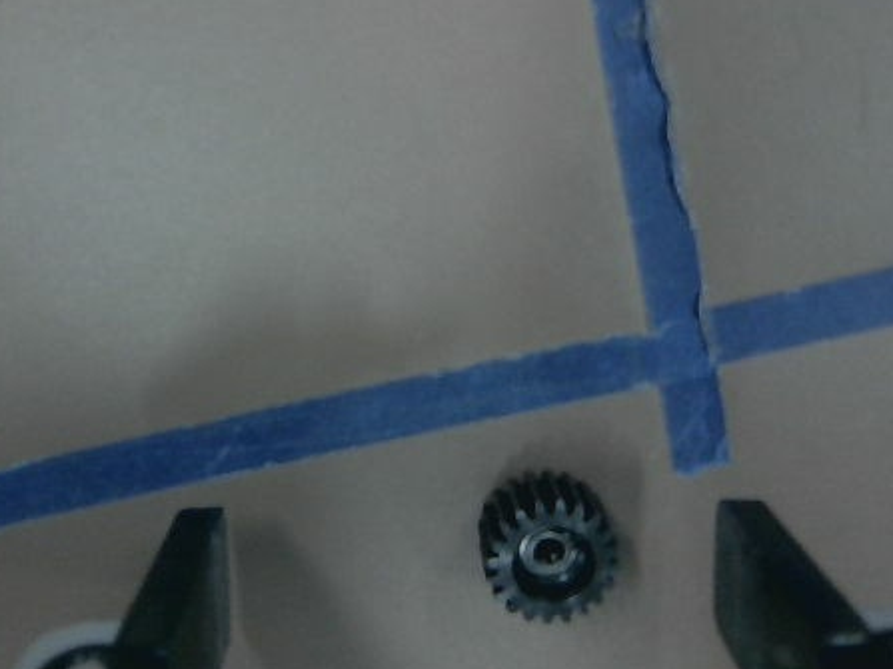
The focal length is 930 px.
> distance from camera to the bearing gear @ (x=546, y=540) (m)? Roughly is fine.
0.15
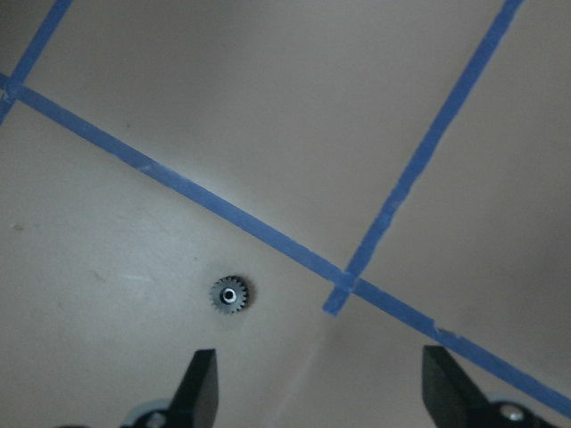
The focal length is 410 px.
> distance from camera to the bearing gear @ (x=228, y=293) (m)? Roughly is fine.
0.24
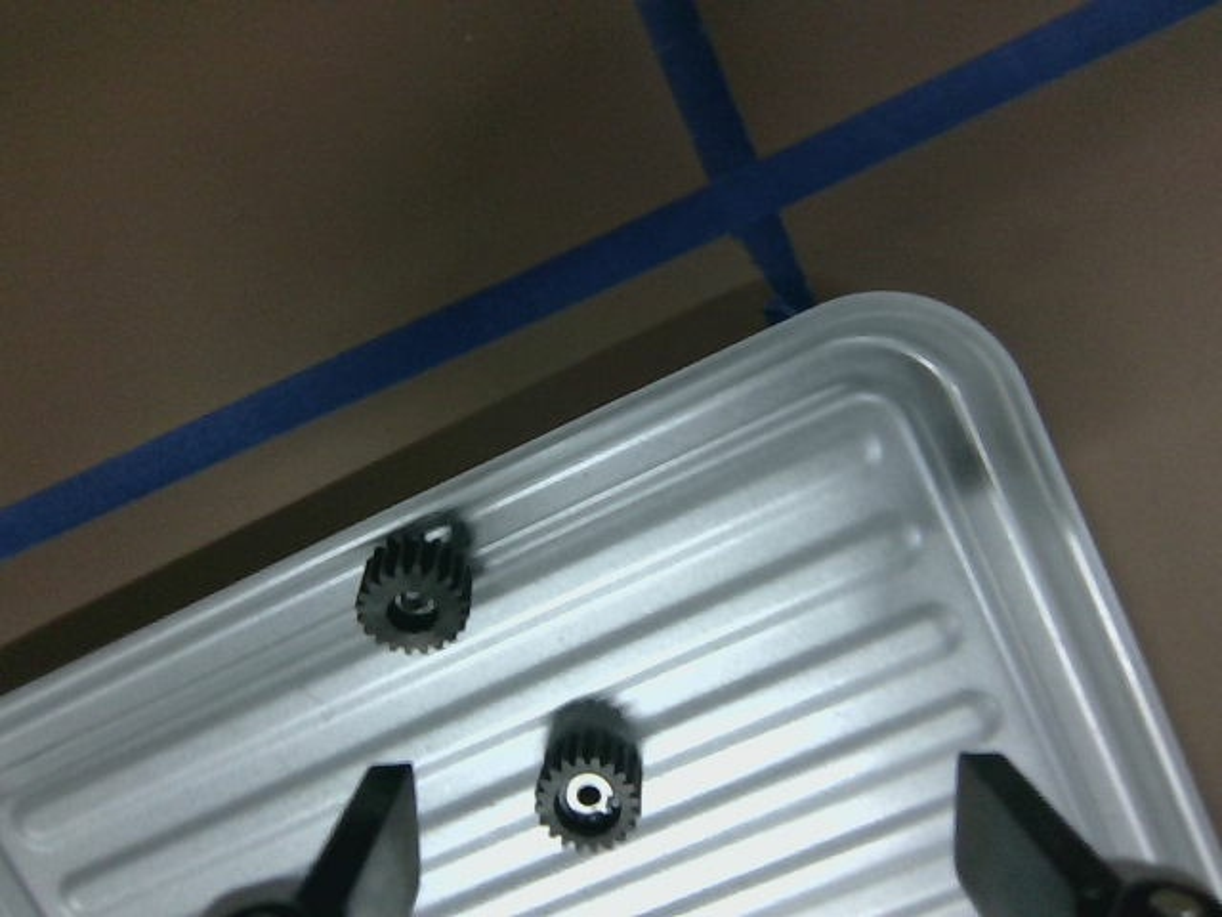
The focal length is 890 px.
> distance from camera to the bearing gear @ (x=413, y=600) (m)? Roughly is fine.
0.18
